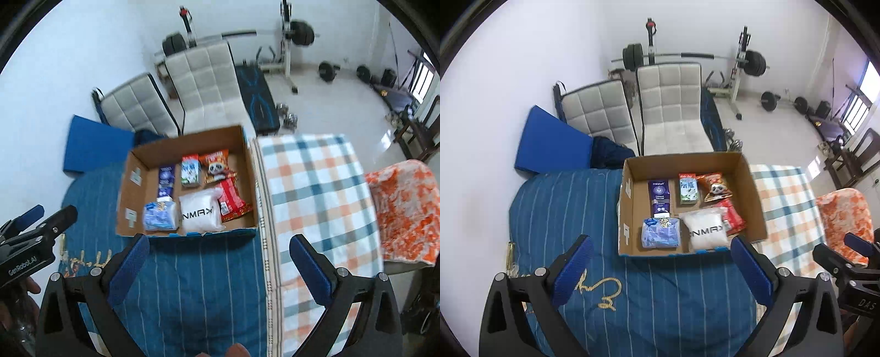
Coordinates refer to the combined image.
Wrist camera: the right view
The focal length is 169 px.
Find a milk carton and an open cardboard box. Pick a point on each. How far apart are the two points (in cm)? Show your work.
Milk carton: at (688, 189), depth ≈ 46.4 cm
Open cardboard box: at (753, 192), depth ≈ 38.0 cm
Difference across the image ≈ 15.9 cm
Depth difference = 46.4 - 38.0 = 8.4 cm
Total distance = sqrt(difference across the image^2 + depth difference^2) = sqrt(15.9^2 + 8.4^2) = 18.0 cm
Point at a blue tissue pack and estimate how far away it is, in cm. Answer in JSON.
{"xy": [660, 233], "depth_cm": 38.9}
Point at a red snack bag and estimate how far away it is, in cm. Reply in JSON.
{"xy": [734, 218], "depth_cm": 40.3}
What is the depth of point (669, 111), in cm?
102.7
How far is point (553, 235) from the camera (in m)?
0.424
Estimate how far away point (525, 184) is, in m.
0.492
